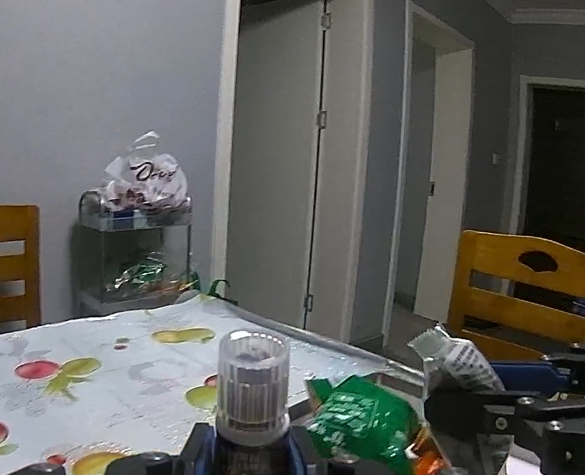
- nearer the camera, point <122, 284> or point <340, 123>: Point <122, 284>
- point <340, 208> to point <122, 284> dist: 4.7 ft
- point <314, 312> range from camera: 9.2 ft
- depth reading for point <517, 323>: 3.7 ft
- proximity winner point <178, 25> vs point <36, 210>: Point <36, 210>
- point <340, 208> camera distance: 8.7 ft
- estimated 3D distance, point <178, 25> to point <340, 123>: 3.7 ft
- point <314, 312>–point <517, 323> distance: 5.7 ft
